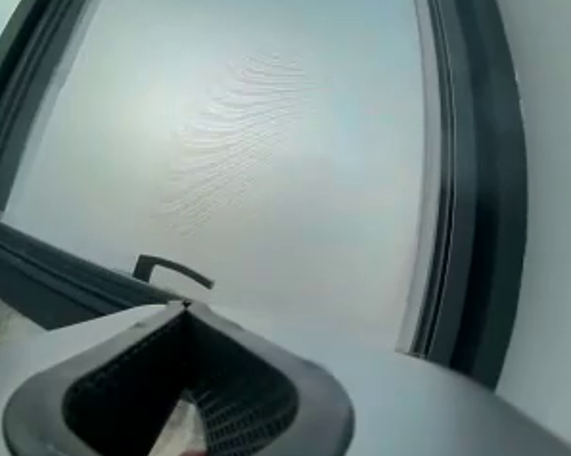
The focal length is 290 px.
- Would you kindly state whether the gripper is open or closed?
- The gripper appears to be closed, as its tips meet.
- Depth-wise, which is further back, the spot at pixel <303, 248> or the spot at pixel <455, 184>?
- The spot at pixel <303, 248>
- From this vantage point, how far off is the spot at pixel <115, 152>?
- 43.6 cm
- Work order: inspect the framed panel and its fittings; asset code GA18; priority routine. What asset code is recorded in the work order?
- The recorded asset code is GA18.
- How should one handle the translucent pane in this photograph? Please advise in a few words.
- Gently, without striking or pressing hard.
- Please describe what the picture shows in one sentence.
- The picture shows a frosted, translucent pane in a dark frame with a small black handle near its lower edge, and a dark gripper in the foreground.
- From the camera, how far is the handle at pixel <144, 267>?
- 39.4 cm
